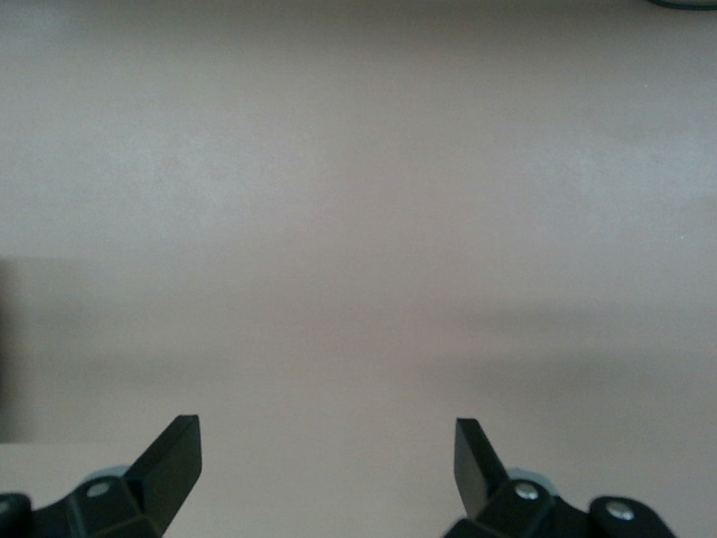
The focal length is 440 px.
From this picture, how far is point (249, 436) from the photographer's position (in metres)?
0.59

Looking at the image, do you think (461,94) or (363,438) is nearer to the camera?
(461,94)

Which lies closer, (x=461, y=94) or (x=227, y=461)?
(x=461, y=94)

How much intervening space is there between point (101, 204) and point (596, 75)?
2.123ft

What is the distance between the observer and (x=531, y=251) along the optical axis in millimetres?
552

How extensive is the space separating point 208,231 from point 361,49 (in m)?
0.30

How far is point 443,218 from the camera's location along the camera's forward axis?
551 millimetres

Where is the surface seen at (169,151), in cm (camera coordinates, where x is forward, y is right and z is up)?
(55.0, -24.5, 15.2)

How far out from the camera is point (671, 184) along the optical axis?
54.0cm

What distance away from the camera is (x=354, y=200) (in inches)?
21.70

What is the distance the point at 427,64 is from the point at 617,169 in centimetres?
27.2

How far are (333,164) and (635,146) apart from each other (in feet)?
1.24

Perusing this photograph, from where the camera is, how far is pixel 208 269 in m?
0.56

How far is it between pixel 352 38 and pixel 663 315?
1.741 feet

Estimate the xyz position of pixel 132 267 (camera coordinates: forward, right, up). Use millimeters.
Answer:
(566, -300, 5)

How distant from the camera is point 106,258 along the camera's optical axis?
566mm

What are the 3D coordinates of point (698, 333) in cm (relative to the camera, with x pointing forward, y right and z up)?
(55.8, 43.8, -8.1)

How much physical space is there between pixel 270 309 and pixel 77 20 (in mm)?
435

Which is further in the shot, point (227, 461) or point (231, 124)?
point (227, 461)

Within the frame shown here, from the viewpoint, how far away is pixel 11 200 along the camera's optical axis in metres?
0.56

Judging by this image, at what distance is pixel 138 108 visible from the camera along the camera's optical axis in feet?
1.79
